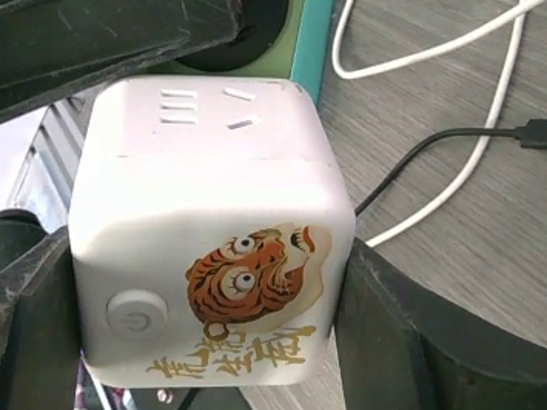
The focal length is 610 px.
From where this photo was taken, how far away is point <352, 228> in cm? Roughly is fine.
around 12 centimeters

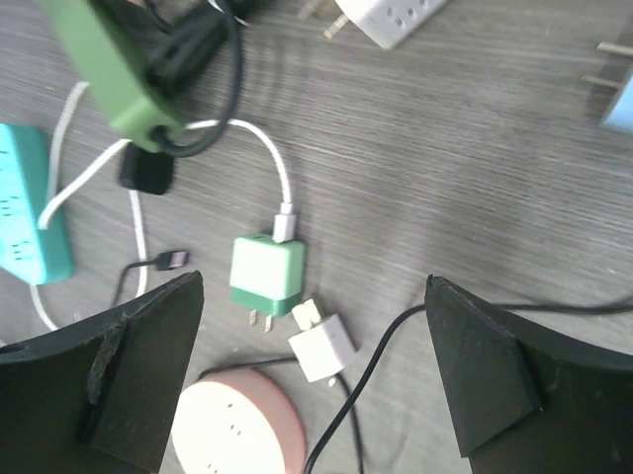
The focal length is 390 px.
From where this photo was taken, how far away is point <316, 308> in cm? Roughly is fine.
around 24 centimeters

